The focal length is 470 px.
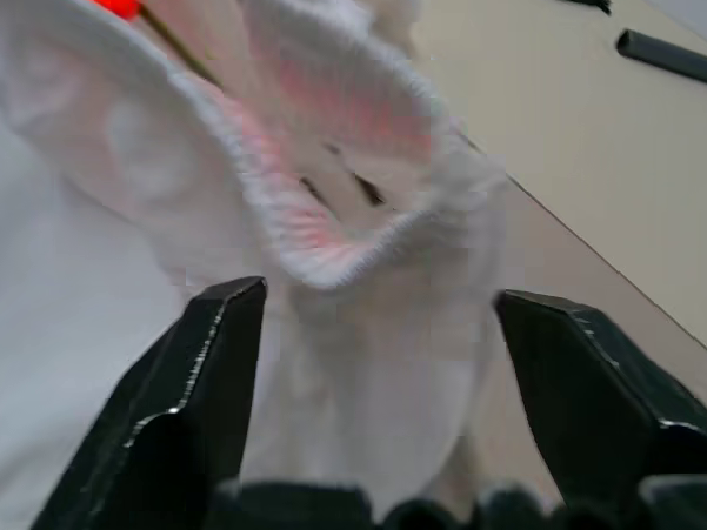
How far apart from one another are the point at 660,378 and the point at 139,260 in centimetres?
17.7

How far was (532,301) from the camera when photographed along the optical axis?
3.57 inches

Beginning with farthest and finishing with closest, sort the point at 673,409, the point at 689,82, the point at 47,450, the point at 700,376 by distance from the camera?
the point at 689,82 > the point at 700,376 > the point at 47,450 > the point at 673,409

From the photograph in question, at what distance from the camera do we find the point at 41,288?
174 millimetres

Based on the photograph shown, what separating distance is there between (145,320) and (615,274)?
258 millimetres

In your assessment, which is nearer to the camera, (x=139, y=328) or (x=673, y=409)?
(x=673, y=409)

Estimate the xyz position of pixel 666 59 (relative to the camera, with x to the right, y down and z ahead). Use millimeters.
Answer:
(314, -207, 467)

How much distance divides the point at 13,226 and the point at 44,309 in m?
0.04

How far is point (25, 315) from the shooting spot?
0.17 metres

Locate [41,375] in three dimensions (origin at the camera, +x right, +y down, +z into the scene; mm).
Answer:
(-106, 38, 157)

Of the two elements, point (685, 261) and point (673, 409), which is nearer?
point (673, 409)

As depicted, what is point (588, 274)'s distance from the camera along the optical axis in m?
0.27

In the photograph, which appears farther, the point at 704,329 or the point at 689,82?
the point at 689,82

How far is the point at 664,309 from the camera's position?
27.2cm

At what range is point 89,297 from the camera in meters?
0.18

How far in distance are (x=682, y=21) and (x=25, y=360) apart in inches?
26.14

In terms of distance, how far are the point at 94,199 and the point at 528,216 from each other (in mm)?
232

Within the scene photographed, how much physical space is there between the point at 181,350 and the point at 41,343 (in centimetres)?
13.1

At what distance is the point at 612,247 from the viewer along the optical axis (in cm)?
29.1

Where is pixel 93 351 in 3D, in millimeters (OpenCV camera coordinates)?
(-93, 31, 165)

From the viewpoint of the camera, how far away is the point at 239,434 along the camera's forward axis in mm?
75

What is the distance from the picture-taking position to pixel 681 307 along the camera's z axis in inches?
10.93

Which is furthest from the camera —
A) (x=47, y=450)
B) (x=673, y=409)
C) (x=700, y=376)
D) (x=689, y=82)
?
(x=689, y=82)
